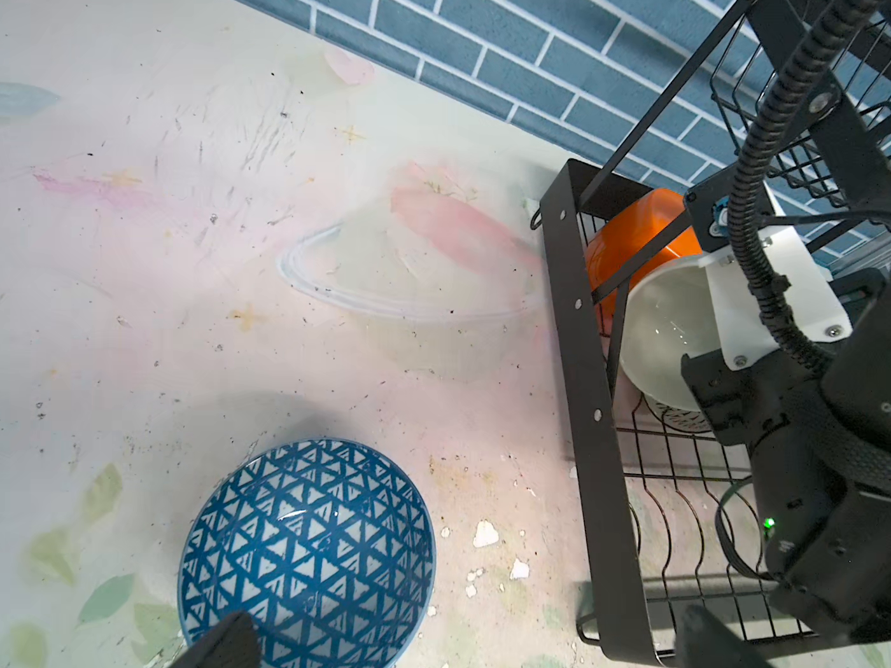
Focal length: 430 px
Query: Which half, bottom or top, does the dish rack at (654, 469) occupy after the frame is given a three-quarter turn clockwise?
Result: top
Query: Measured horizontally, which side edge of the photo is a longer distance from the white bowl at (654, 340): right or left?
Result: left
